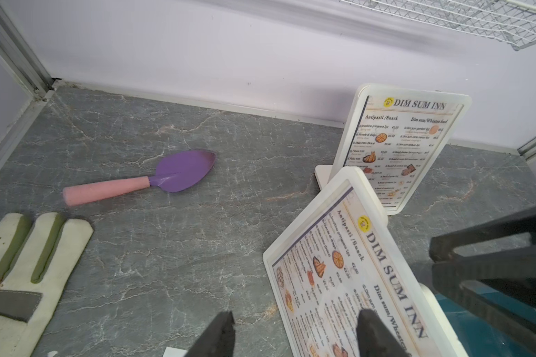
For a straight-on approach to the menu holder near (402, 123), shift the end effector 15.2 cm right and 2.4 cm up.
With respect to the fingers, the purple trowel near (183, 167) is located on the left.
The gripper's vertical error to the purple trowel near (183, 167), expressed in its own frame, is 5.8 cm down.
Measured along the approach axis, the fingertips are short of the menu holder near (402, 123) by 26.1 cm.
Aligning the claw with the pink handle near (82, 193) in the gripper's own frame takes 29.4 cm left and 6.1 cm down.
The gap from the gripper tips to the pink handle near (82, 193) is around 37.8 cm.
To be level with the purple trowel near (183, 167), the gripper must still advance 31.8 cm.
